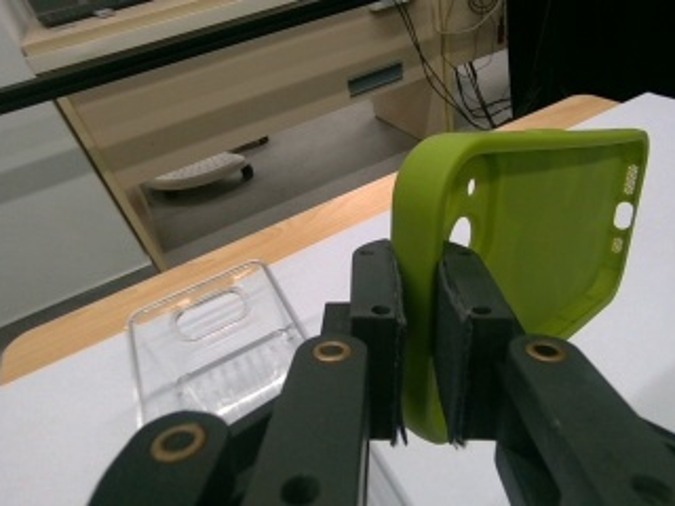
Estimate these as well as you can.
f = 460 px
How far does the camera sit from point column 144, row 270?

Roughly 149.9 cm

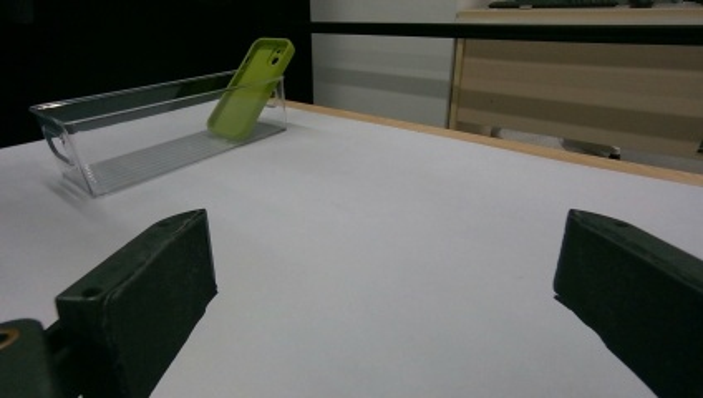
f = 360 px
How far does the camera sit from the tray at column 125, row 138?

Roughly 34.5 cm

